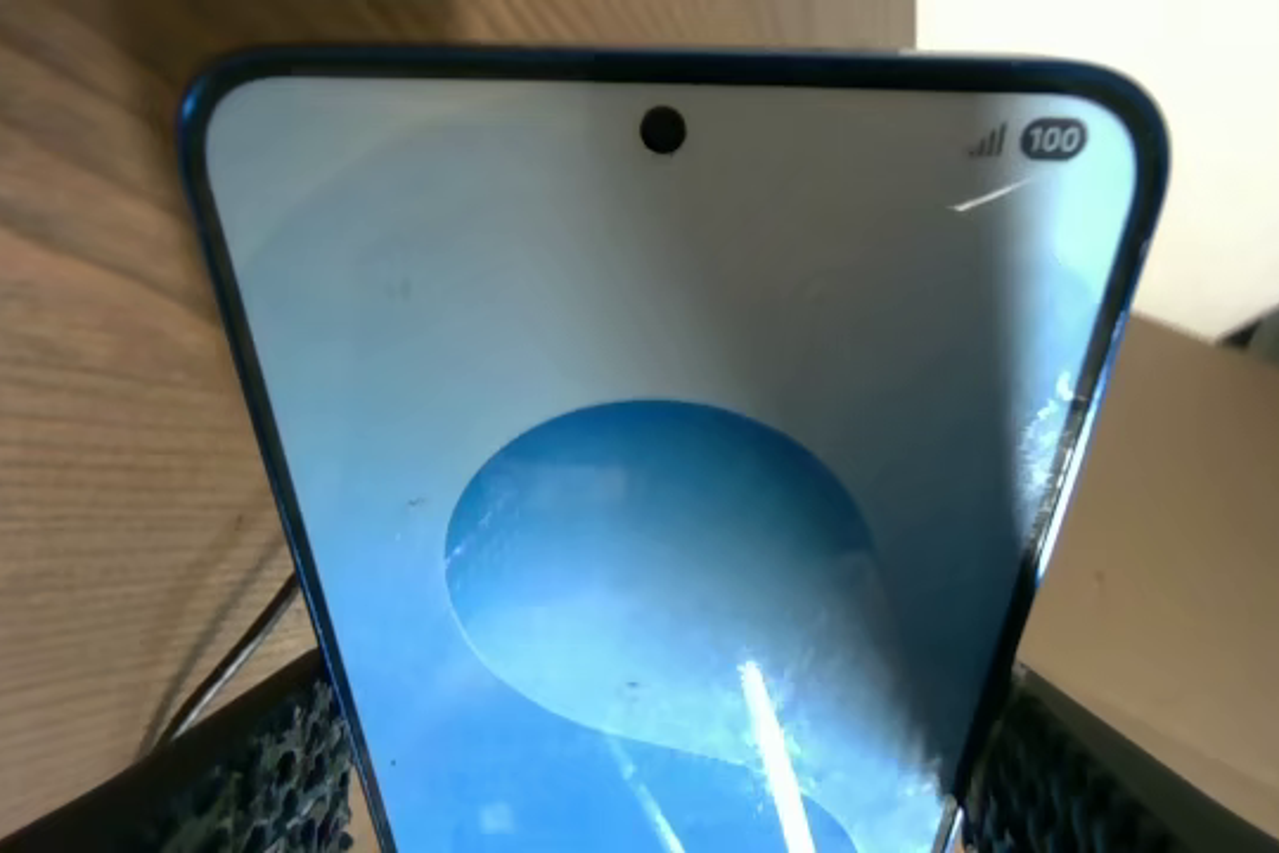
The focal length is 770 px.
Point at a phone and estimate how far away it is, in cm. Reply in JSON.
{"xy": [678, 306], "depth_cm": 6.3}
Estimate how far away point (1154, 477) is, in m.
0.844
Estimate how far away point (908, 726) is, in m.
0.081
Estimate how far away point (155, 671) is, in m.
0.195
